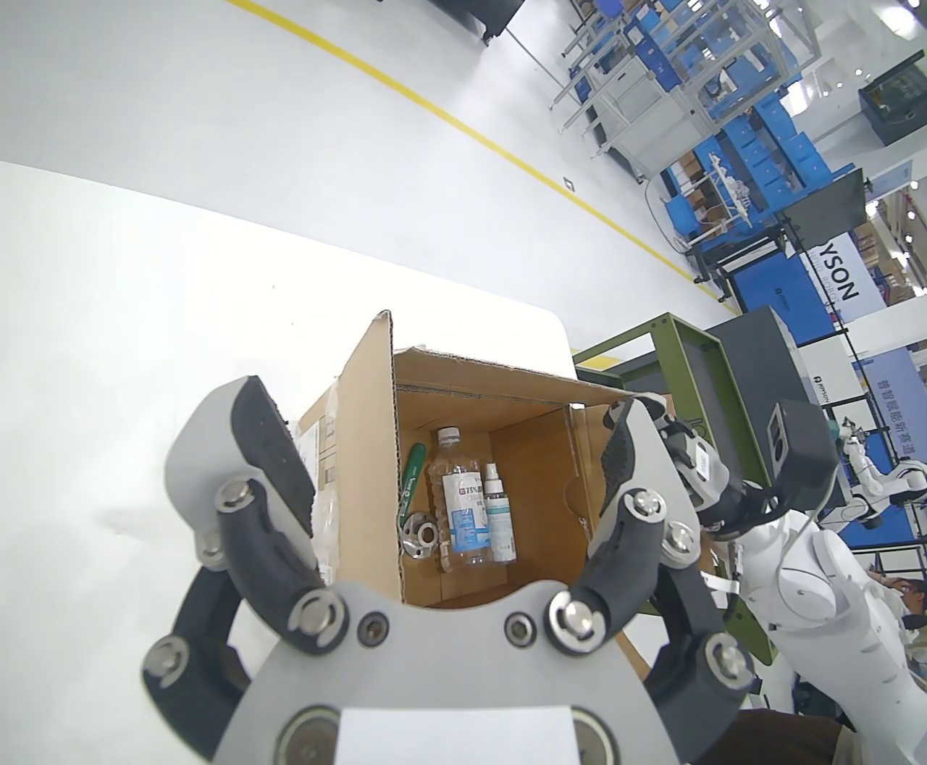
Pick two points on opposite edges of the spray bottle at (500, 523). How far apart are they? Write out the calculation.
Real span ≈ 13.8 cm
Opposite edges: (491, 462), (506, 564)
Span in pixels = √((506 - 491)² + (564 - 462)²) = 103 px
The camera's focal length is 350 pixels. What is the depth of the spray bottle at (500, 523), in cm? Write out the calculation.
Distance from the camera = focal length · real span / span in pixels = 350 · 13.8 / 103 = 46.9 cm
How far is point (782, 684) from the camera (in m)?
2.452
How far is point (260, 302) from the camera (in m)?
0.415
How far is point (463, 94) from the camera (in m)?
2.195
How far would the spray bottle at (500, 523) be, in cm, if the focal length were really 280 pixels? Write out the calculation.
Distance from the camera = focal length · real span / span in pixels = 280 · 13.8 / 103 = 37.5 cm
